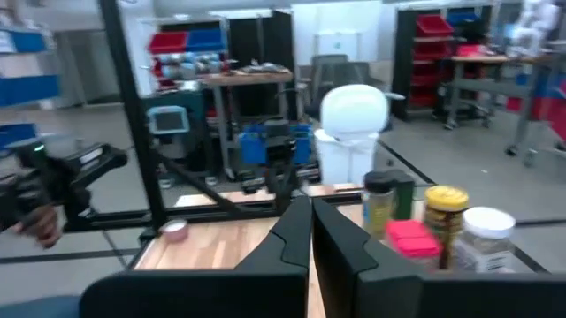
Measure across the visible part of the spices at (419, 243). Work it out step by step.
Actual size ≈ 6.8 cm
Edges: (386, 225), (439, 254)
Size in pixels = √((439 − 386)² + (254 − 225)²) = 60 px
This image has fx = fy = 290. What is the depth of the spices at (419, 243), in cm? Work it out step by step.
Depth = focal length × actual size ÷ size in pixels = 290 × 6.8 ÷ 60 = 32.9 cm
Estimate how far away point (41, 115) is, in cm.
463.3
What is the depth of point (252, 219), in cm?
82.8
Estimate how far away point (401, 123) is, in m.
4.530
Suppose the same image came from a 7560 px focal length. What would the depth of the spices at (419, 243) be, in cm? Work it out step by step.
Depth = focal length × actual size ÷ size in pixels = 7560 × 6.8 ÷ 60 = 856.8 cm
